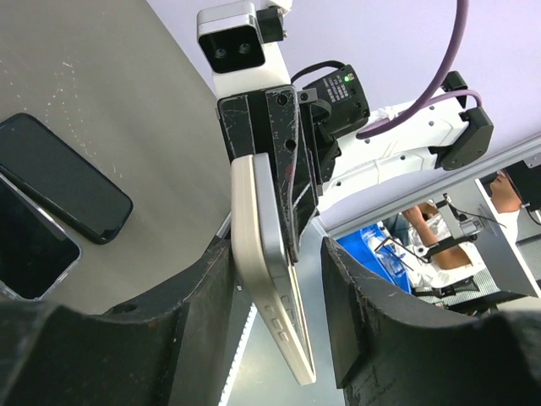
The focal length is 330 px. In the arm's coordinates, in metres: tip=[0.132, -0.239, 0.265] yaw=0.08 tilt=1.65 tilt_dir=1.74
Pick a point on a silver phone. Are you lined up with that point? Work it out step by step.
Silver phone: at (275, 246)
Spot straight below the gripper: (26, 374)
Gap right in the picture: about -0.015 m, after correcting for the viewing angle (in raw pixels, the point is right of the landing spot)
Gap up in the picture: about -0.015 m, after correcting for the viewing angle (in raw pixels, the point is above the landing spot)
Picture right, in the arm's axes = (cos(yaw), sin(yaw)) = (cos(0.08), sin(0.08)) = (0.997, 0.080)
Picture up, in the arm's axes = (-sin(yaw), cos(yaw)) = (-0.080, 0.997)
Move = gap right * picture right + gap up * picture up = -0.015 * (0.997, 0.080) + (-0.015) * (-0.080, 0.997) = (-0.014, -0.016) m
Goal = tip + move = (0.132, -0.239) + (-0.014, -0.016) = (0.118, -0.255) m
Length of the move = sqrt((-0.014)^2 + (-0.016)^2) = 0.021 m
Lined up (within 0.02 m)? 0.021 >= 0.02, so no
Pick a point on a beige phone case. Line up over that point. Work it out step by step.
Beige phone case: at (252, 255)
Spot straight below the gripper: (26, 374)
Gap right in the picture: about -0.018 m, after correcting for the viewing angle (in raw pixels, the point is right of the landing spot)
Gap up in the picture: about -0.017 m, after correcting for the viewing angle (in raw pixels, the point is above the landing spot)
Picture right, in the arm's axes = (cos(yaw), sin(yaw)) = (cos(0.08), sin(0.08)) = (0.997, 0.080)
Picture up, in the arm's axes = (-sin(yaw), cos(yaw)) = (-0.080, 0.997)
Move = gap right * picture right + gap up * picture up = -0.018 * (0.997, 0.080) + (-0.017) * (-0.080, 0.997) = (-0.017, -0.018) m
Goal = tip + move = (0.132, -0.239) + (-0.017, -0.018) = (0.115, -0.257) m
Length of the move = sqrt((-0.017)^2 + (-0.018)^2) = 0.025 m
Lined up already (within 0.02 m)? 0.025 >= 0.02, so no
